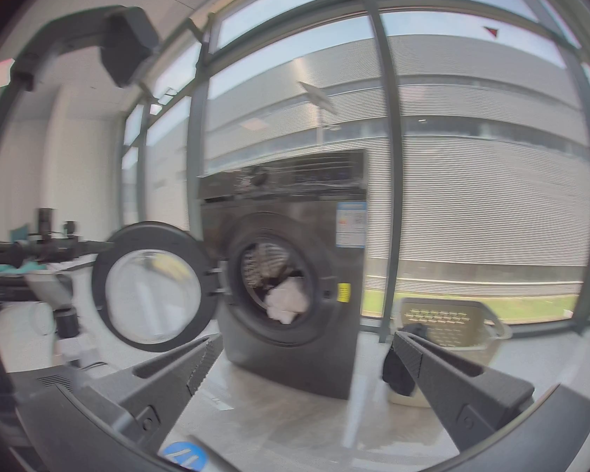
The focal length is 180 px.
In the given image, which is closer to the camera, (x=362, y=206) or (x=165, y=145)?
(x=362, y=206)

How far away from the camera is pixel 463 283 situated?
664 mm

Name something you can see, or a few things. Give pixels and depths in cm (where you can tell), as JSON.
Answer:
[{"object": "black garment", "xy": [395, 369], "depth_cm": 42.3}, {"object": "blue sticker", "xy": [186, 457]}]

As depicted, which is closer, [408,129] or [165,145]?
[408,129]

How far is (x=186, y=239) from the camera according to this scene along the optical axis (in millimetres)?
543

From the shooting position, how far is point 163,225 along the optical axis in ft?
1.64

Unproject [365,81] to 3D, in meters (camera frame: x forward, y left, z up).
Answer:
(0.779, -0.369, 0.853)

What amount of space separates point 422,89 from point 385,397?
52.85 inches

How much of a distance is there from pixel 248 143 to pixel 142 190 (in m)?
2.09

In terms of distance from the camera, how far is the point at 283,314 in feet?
1.95

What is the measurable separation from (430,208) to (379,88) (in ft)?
2.24

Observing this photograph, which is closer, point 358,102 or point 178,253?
point 178,253

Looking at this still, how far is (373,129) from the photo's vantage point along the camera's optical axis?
0.80m

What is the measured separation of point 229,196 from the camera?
55.9 centimetres

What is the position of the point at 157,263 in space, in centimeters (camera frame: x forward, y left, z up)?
(49.1, 42.8, -8.3)

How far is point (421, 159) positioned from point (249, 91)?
1268mm

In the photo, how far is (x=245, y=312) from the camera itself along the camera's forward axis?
0.65 metres

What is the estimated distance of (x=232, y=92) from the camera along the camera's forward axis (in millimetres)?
1233
